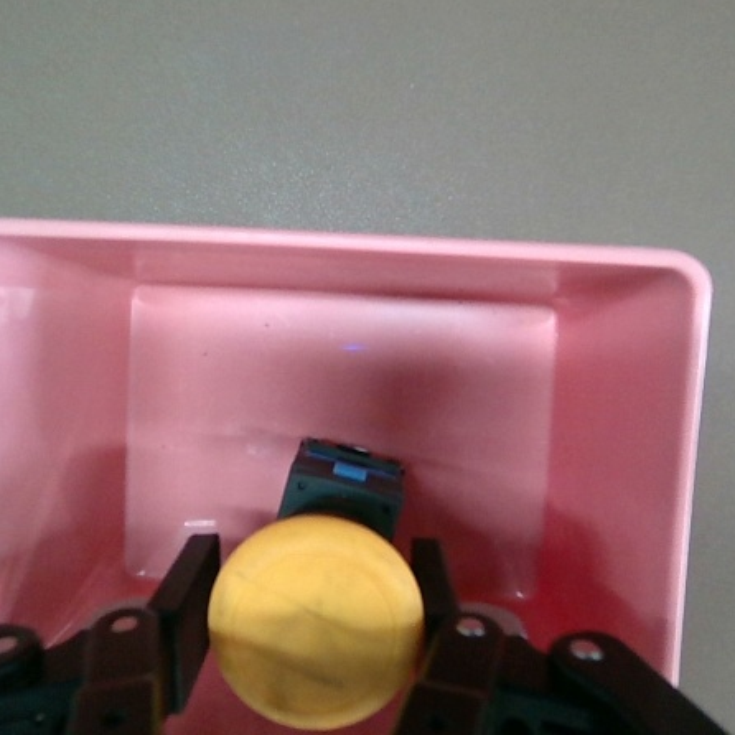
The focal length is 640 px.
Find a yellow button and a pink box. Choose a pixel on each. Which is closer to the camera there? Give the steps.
Yellow button: at (317, 620), depth ≈ 11.3 cm
Pink box: at (43, 373), depth ≈ 14.4 cm
Comparison: 11.3 < 14.4
Closer to the camera: yellow button
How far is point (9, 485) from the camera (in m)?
0.134
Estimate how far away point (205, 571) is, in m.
0.142
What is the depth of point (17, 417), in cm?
13.5
